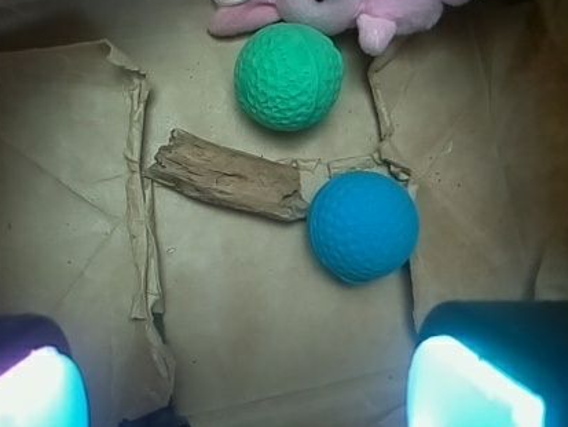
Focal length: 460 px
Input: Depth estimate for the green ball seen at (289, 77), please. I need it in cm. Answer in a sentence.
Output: From the viewpoint of this photo, the green ball seen at (289, 77) is 15.2 centimetres away.
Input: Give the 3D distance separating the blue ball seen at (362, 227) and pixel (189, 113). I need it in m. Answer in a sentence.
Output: A string stretched from the blue ball seen at (362, 227) to pixel (189, 113) would measure 0.082 metres.
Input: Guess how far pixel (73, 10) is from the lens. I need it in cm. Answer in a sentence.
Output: The camera sees pixel (73, 10) at a depth of 16.5 centimetres.
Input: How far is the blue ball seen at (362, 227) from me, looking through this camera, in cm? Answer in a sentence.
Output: The distance from the camera to the blue ball seen at (362, 227) is 16.1 centimetres.
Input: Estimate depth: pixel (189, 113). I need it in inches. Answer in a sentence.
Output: The depth of pixel (189, 113) is 7.1 inches.
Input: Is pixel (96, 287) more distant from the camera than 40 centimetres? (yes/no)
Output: No
